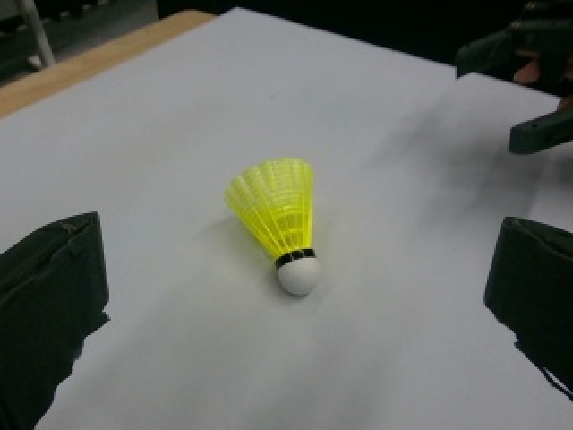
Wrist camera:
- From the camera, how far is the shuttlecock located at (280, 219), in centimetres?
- 24.5 cm
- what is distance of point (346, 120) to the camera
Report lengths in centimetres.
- 39.4 cm
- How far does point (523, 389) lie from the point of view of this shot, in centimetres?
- 22.3 cm
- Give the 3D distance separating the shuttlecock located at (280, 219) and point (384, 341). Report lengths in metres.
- 0.096 m
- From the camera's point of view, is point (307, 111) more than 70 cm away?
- nope
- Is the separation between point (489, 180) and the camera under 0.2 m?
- nope
